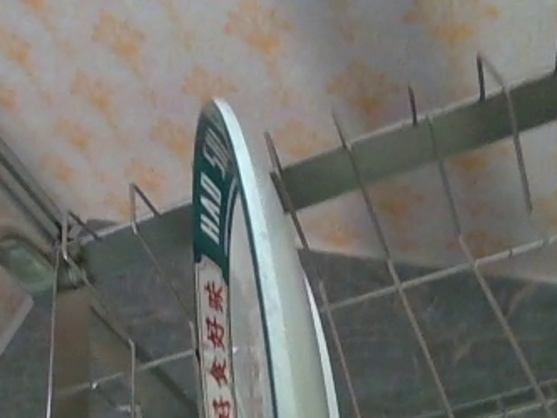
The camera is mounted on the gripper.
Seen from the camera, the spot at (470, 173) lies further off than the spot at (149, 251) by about 25 centimeters.
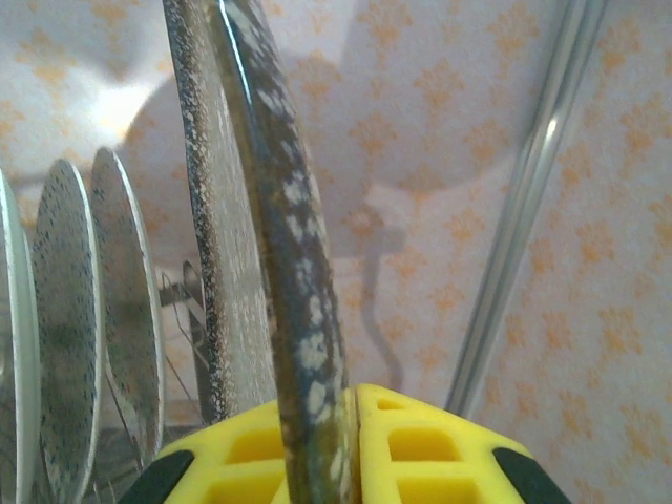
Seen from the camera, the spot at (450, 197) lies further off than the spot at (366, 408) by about 47 centimeters.
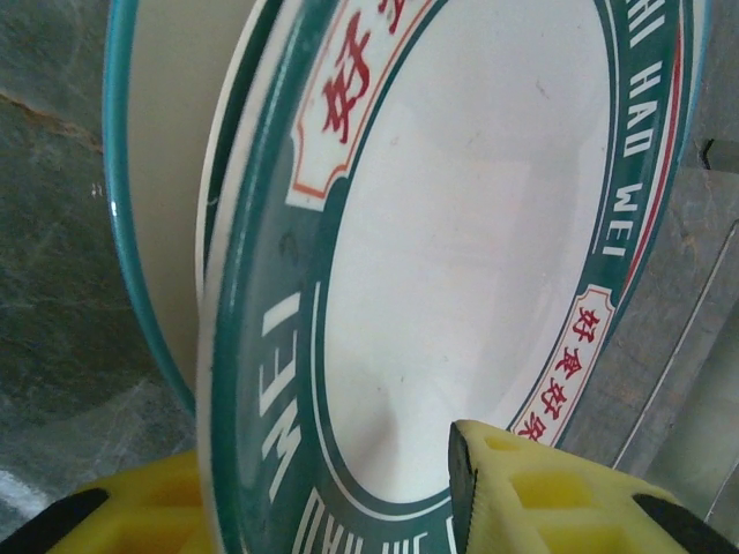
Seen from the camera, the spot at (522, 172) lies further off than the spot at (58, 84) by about 6 centimeters.
